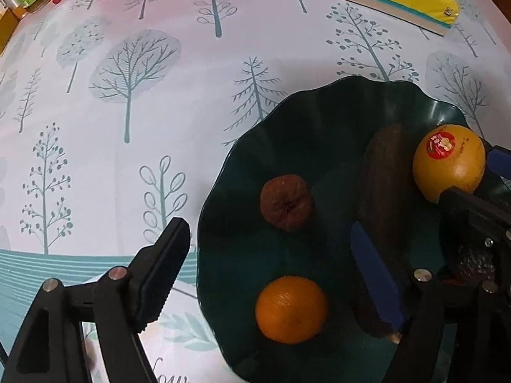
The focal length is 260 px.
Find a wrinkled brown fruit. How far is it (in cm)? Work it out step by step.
Location: (286, 202)
Edges: (274, 177), (297, 230)
Apparent size = sqrt((297 - 274)**2 + (230 - 177)**2) = 58 px
Real size ~ 3.2 cm
Distance = focal length * real size / apparent size = 260 * 3.2 / 58 = 14.3 cm
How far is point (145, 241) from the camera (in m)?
0.157
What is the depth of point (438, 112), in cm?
16.3
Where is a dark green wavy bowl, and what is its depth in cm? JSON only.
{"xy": [310, 123], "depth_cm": 16.5}
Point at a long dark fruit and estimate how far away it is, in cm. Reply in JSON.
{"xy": [388, 190], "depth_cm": 12.8}
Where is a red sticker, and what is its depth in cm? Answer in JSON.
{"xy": [441, 145], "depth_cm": 13.3}
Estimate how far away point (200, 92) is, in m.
0.195
